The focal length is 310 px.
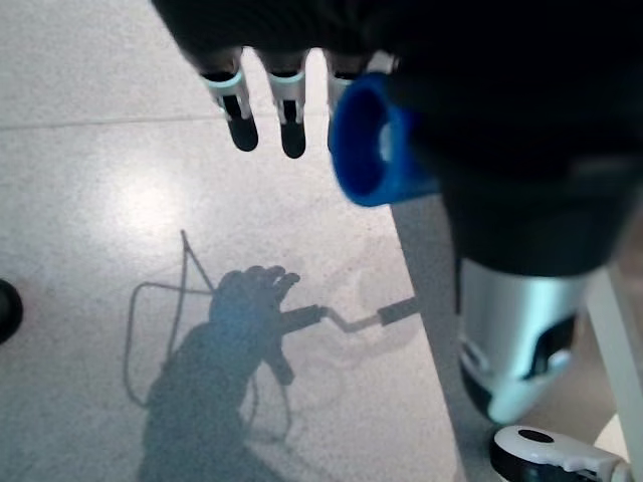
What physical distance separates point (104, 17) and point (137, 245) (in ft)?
0.858

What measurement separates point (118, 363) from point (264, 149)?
0.922ft

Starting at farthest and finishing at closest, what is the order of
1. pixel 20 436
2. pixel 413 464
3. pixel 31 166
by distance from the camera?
pixel 413 464, pixel 31 166, pixel 20 436

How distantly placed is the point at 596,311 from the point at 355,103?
1.234 feet

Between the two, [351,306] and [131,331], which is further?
[351,306]

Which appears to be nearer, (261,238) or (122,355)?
(122,355)

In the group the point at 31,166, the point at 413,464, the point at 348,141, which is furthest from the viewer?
the point at 413,464

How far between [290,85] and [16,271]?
311mm

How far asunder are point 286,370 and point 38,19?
1.490ft

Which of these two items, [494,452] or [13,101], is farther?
[494,452]

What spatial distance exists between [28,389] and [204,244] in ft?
0.632

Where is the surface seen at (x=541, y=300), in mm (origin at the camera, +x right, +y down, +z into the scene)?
(42, 9, 62)

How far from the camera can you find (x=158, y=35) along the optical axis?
0.371m

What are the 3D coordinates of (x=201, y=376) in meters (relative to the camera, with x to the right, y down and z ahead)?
(-0.130, 0.125, 0.321)

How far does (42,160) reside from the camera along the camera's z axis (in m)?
0.302

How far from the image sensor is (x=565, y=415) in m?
0.497

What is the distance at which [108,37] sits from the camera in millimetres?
348

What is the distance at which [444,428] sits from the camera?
0.420 m

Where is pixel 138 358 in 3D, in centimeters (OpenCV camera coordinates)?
(-18.3, 10.2, 30.3)

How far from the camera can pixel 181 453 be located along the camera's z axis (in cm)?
30.3

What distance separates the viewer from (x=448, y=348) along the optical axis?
0.440 metres

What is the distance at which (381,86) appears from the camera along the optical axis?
7.3 centimetres

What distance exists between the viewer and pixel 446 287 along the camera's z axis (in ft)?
1.496
